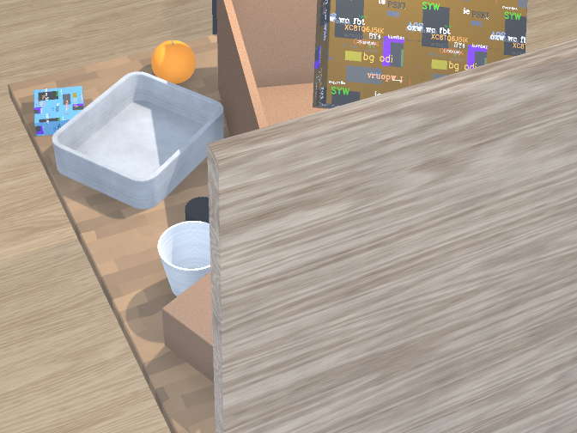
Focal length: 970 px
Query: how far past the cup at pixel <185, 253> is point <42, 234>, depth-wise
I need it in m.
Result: 1.22m.
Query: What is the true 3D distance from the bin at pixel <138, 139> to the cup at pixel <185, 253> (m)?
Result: 0.29m.
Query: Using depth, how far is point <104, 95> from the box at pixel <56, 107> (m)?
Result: 0.08m.
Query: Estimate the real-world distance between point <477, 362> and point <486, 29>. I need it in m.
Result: 0.51m.
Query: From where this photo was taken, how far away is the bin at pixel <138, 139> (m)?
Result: 1.56m.
